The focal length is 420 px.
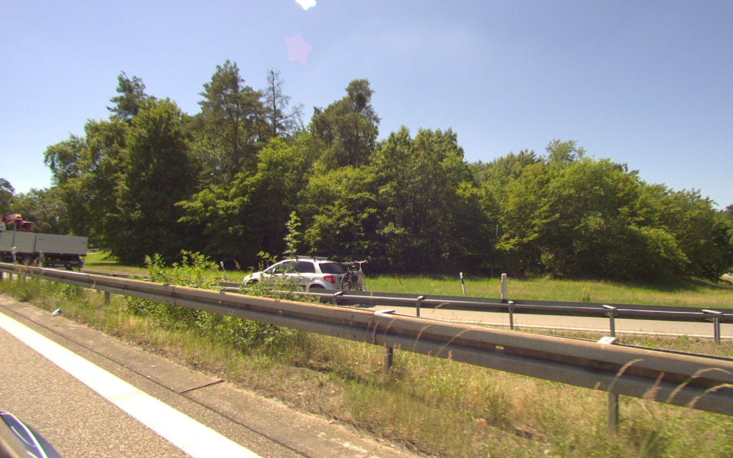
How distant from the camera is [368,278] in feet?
45.3

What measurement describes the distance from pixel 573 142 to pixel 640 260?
2709cm

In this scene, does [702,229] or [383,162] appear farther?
[702,229]

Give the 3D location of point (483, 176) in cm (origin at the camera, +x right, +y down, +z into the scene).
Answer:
(1753, -765, 6321)

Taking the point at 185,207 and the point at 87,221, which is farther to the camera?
the point at 87,221

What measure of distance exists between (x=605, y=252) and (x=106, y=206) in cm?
4335

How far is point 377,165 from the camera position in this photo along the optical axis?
35.1 meters

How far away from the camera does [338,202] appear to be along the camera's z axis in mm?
33516

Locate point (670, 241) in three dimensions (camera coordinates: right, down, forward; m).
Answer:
(26.35, 1.01, 36.18)

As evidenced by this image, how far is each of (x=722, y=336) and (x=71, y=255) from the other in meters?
28.7

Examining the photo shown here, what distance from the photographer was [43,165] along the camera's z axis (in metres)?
40.6

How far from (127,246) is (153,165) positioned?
850 centimetres

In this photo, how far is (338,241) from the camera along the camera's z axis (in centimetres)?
3631

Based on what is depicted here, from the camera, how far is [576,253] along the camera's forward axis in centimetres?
3324

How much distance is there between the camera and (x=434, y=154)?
35908mm

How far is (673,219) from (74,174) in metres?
56.2

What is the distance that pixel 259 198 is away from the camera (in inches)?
1508

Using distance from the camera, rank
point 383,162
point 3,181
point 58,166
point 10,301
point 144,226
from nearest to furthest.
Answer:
point 10,301
point 383,162
point 144,226
point 58,166
point 3,181

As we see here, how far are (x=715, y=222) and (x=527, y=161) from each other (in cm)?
1788

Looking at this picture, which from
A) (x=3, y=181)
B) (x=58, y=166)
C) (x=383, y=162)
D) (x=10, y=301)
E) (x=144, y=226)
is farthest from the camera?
(x=3, y=181)

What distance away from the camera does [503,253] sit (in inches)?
1302

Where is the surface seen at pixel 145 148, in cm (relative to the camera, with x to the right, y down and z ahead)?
(-1942, -683, 3777)

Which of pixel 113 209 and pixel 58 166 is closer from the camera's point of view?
pixel 113 209
